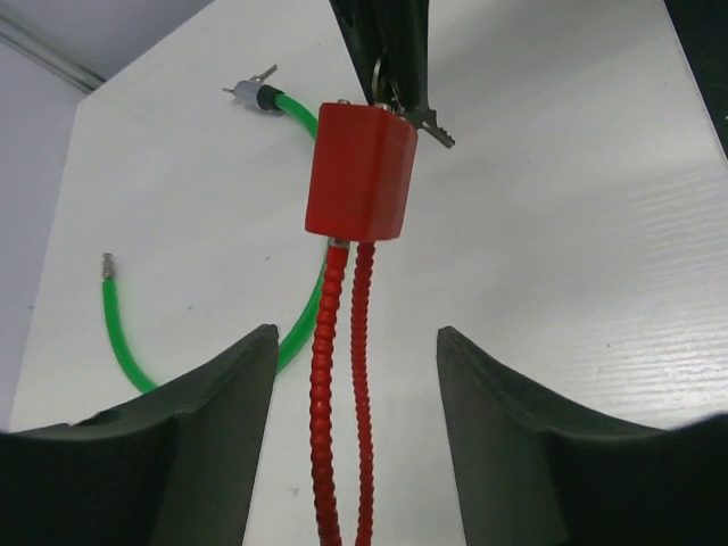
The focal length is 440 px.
Input: Tell me: pixel [609, 308] or the spare key at [432, 124], which is nearer the camera?
Output: It looks like the spare key at [432, 124] is nearer.
Input: Quick one: pixel [585, 84] or pixel [294, 215], which is farther out from the camera?
Output: Pixel [294, 215] is the farther one.
Input: Pixel [379, 267] — depth?
Output: Maybe 30 cm.
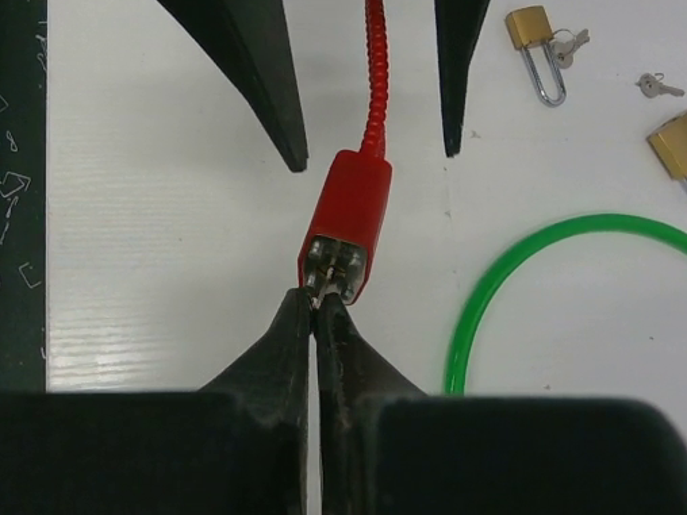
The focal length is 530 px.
Input: Tell me: pixel [261, 72] or the key at [326, 289], which is nearer the camera?
Output: It looks like the key at [326, 289] is nearer.
Input: Quick one: pixel [440, 239] or pixel [12, 281], which is farther out from the camera?
Output: Pixel [440, 239] is the farther one.
Input: Pixel [176, 25] — depth?
Output: Maybe 31 cm.
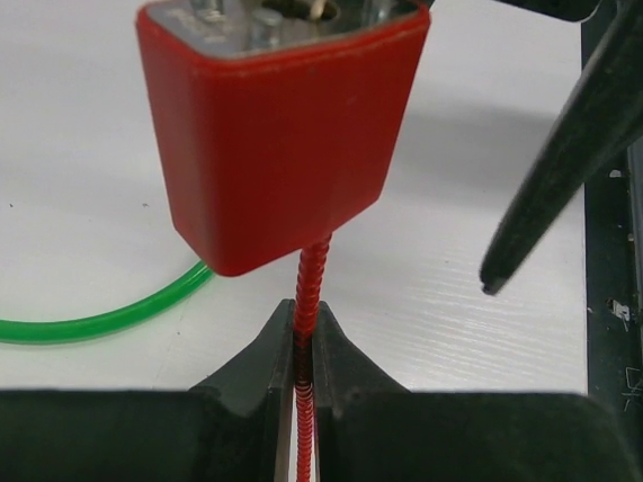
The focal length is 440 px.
Input: Tell me: pixel [287, 136] or pixel [446, 133], which is nearer the camera?
Output: It looks like pixel [287, 136] is nearer.
Input: Quick one: pixel [76, 136] or pixel [581, 125], which is farther out from the camera?
Output: Pixel [76, 136] is the farther one.
Input: Pixel [575, 337] — depth?
Output: Maybe 26 cm.
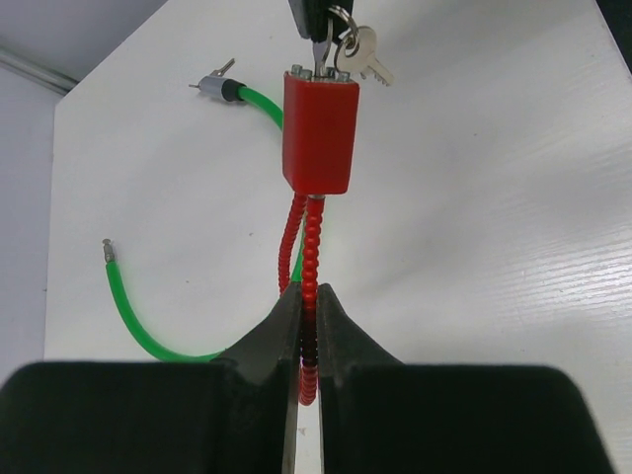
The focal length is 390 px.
Input: Tell me: pixel [337, 326] or pixel [180, 277], which is nearer the camera?
Output: It looks like pixel [337, 326] is nearer.
Input: Quick one: pixel [500, 208] or pixel [230, 22], which is farther out from the camera?
Output: Pixel [230, 22] is the farther one.
Input: Pixel [585, 215] — depth?
Output: Maybe 22 cm.
